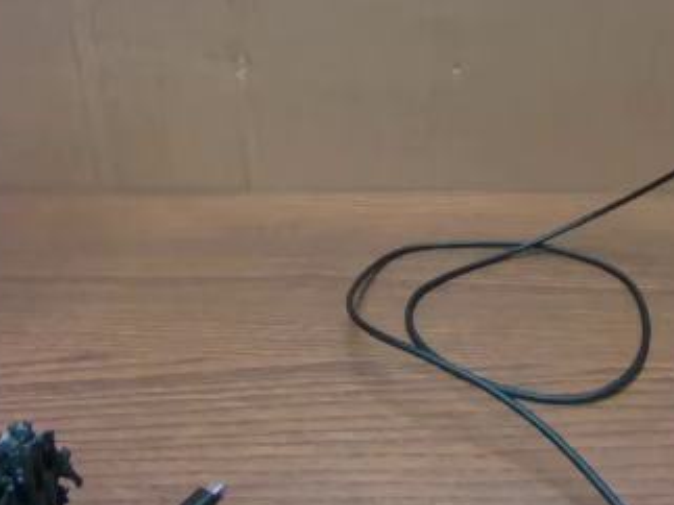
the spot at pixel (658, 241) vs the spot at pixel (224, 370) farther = The spot at pixel (658, 241).
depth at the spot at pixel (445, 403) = 0.375m.
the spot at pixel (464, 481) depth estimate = 0.327m.
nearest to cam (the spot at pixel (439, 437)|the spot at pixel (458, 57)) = The spot at pixel (439, 437).
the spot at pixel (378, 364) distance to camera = 0.409m.
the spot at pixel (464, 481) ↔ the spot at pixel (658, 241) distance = 0.297m.
